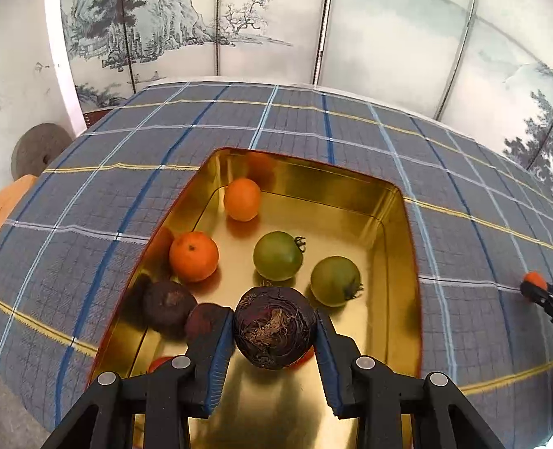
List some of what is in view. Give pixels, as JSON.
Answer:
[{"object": "folding screen", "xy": [254, 24]}]

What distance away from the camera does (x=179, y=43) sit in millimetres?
896

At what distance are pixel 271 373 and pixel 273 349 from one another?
0.241 ft

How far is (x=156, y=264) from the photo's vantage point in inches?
6.18

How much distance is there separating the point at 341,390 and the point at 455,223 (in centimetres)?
29.6

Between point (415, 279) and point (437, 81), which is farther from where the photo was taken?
point (437, 81)

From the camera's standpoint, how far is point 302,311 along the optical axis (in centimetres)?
10.1

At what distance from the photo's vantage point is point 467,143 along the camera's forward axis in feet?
1.548

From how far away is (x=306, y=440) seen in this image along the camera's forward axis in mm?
116

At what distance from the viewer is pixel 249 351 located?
0.095m

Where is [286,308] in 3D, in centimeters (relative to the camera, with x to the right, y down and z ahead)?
(0.4, 3.4, 9.9)

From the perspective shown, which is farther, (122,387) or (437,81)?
(437,81)

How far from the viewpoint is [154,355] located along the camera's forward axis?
14.3 cm

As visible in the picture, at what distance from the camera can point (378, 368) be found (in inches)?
2.57

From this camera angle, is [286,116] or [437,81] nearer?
[286,116]

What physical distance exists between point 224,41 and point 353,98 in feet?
2.437

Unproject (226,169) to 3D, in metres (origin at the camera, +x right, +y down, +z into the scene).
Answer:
(-0.047, -0.053, 0.235)

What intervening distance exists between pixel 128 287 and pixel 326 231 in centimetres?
17.1
